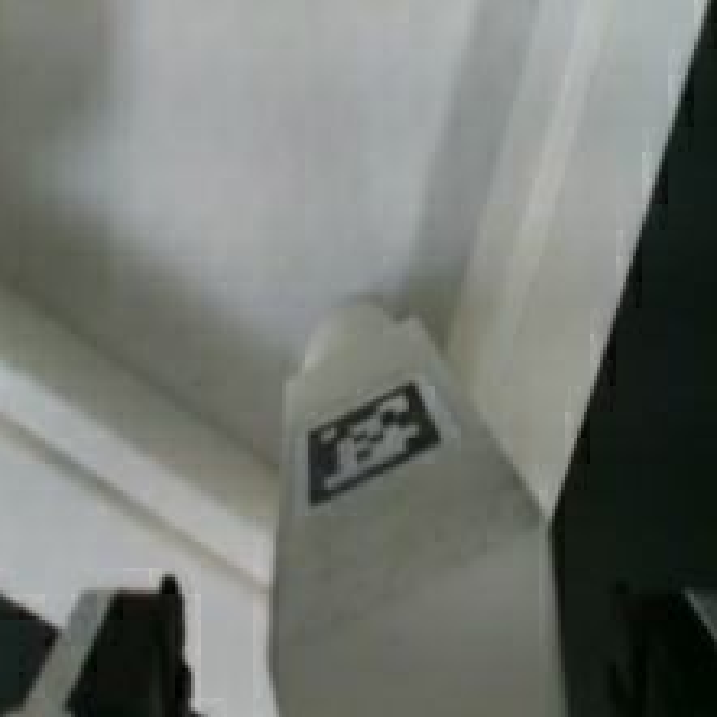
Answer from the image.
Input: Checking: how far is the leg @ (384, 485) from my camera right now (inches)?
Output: 3 inches
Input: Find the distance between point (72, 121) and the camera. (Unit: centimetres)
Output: 13 centimetres
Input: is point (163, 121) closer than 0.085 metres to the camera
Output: no
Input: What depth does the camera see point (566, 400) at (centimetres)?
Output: 12 centimetres
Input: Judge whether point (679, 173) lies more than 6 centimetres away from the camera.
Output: yes
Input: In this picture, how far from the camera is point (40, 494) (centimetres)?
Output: 12 centimetres
